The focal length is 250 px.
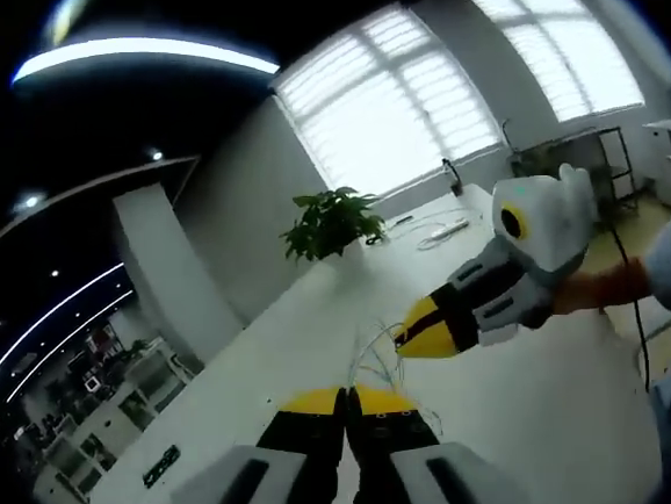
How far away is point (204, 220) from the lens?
10.860 ft

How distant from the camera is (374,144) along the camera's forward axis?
2233 millimetres

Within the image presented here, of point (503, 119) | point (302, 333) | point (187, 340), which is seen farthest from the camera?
point (187, 340)

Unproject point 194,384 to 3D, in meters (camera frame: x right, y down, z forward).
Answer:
(-0.530, 0.476, 0.703)

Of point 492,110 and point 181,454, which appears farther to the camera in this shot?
point 492,110

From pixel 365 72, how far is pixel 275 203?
5.782ft

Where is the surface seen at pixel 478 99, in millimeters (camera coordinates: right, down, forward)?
(1299, -1459, 1673)

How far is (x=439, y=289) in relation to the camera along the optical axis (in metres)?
0.190

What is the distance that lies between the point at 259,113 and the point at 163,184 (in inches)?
65.57

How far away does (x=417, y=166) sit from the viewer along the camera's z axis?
2.168 m

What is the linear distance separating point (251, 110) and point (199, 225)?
192.0 centimetres

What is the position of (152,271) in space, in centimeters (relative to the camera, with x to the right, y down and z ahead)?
(-191.2, 15.1, 204.7)

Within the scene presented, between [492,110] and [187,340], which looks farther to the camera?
[187,340]

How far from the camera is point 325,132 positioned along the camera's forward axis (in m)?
2.357

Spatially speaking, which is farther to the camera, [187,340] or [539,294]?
[187,340]

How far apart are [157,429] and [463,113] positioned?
9.413 ft

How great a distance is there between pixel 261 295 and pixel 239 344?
8.446ft

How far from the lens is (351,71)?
1994mm

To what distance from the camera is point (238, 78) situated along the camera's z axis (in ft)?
6.464

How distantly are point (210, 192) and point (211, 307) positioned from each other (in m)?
1.628

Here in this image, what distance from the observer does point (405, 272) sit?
0.699 metres

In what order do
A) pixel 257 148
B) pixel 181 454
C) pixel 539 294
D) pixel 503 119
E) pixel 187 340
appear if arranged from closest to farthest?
1. pixel 539 294
2. pixel 181 454
3. pixel 503 119
4. pixel 187 340
5. pixel 257 148

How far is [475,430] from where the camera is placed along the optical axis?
0.556 feet
